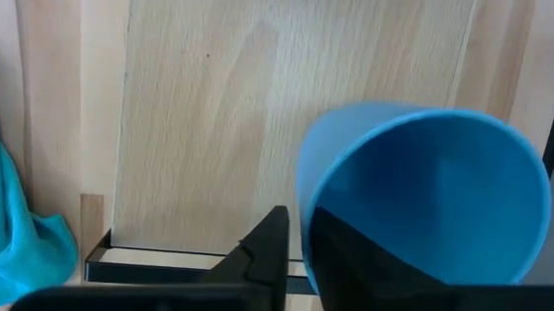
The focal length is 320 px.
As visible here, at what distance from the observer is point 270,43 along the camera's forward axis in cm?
18.3

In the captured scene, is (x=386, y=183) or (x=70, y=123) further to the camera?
(x=70, y=123)

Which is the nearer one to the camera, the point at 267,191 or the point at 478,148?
the point at 478,148

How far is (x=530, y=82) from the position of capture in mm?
386

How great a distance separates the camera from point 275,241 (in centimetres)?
7.7

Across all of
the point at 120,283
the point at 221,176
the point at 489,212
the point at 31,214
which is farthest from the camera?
the point at 31,214

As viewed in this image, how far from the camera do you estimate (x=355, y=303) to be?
65 millimetres

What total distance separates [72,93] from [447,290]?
34.6 cm

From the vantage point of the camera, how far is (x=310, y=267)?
0.10 m

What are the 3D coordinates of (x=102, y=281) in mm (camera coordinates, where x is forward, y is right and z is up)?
(157, -89, -64)

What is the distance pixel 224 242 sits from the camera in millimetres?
197

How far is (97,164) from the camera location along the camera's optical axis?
0.31 meters

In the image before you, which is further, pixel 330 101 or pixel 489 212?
pixel 330 101

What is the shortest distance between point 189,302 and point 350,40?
18.7 centimetres

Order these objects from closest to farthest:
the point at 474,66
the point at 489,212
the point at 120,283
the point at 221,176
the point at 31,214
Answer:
the point at 489,212 < the point at 120,283 < the point at 221,176 < the point at 31,214 < the point at 474,66

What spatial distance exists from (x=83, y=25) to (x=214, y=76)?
19.7cm

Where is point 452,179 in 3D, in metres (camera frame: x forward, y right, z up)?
(0.133, 0.073, -0.010)

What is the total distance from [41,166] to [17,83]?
0.08 m

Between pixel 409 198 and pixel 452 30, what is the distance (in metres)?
0.12

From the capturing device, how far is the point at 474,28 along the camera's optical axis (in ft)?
1.19

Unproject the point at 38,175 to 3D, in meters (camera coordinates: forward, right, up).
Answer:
(0.302, -0.232, -0.020)

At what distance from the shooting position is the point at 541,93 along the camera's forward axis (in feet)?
1.28

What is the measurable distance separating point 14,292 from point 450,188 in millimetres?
380
